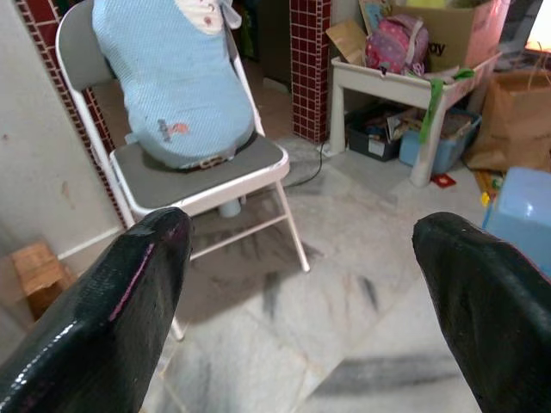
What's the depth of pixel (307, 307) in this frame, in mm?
972 mm
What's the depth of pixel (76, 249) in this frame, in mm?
1076 mm
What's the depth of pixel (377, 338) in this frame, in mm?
894 mm
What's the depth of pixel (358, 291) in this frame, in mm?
1004 mm
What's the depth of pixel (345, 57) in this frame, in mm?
1351 mm
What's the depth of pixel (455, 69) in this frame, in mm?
1141 mm
